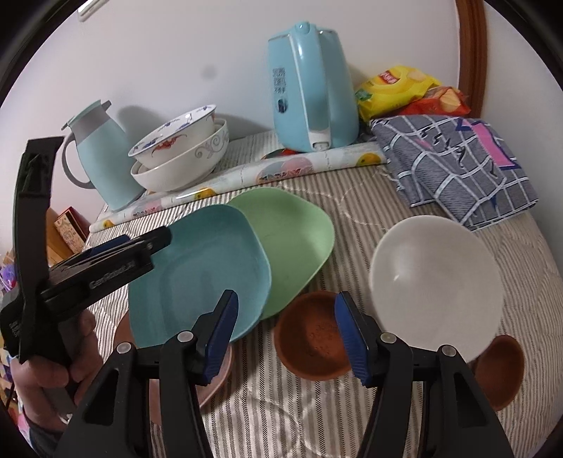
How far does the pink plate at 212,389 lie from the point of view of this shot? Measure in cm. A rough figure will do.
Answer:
14cm.
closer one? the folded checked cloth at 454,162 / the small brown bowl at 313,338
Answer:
The small brown bowl.
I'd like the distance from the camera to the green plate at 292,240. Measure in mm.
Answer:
244mm.
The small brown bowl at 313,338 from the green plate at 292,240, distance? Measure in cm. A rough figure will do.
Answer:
11cm.
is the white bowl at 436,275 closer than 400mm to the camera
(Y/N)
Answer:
Y.
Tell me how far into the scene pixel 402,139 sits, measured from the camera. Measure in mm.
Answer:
220mm.
